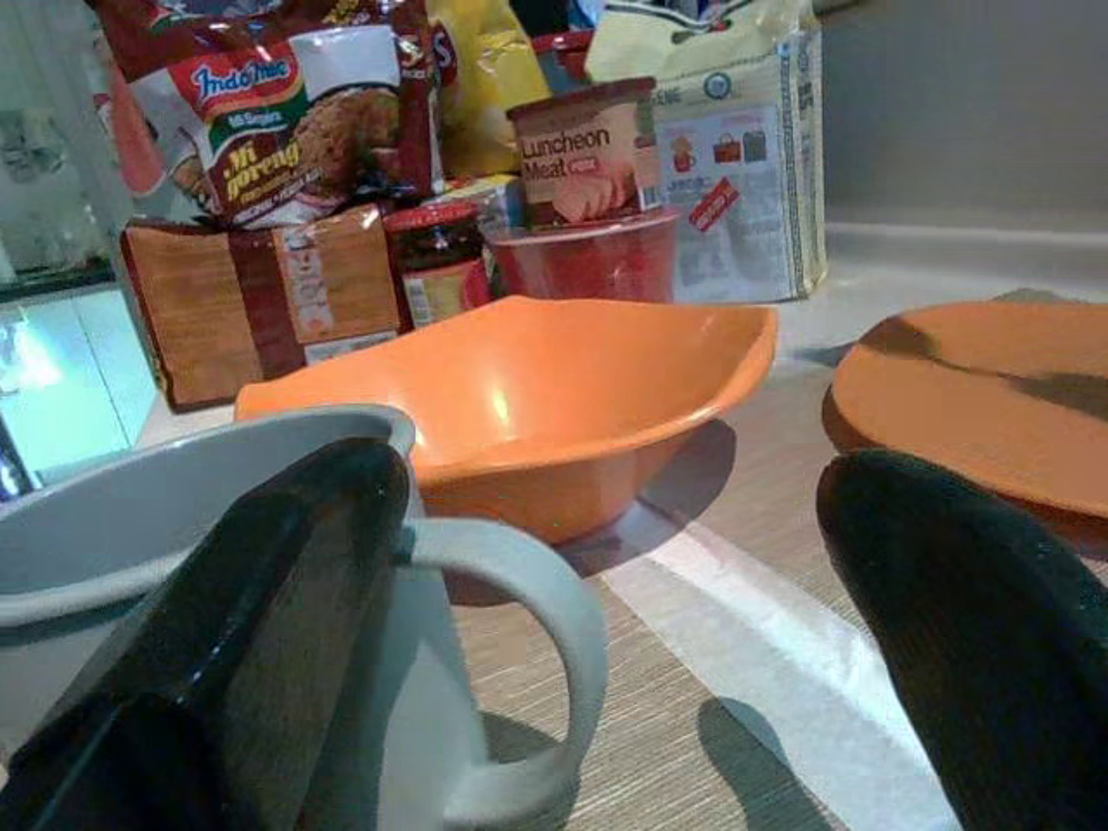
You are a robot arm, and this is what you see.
1. What is the Euclidean distance between the brown tin at pixel (582, 151) and the white carton at pixel (743, 172)? No need to be exact.
129mm
2. Edge to edge, how wide is the brown tin at pixel (582, 151)? No need to be exact.
86mm
3. What depth would a depth sensor at the camera report for the white carton at pixel (743, 172)? No need to be exact.
482mm
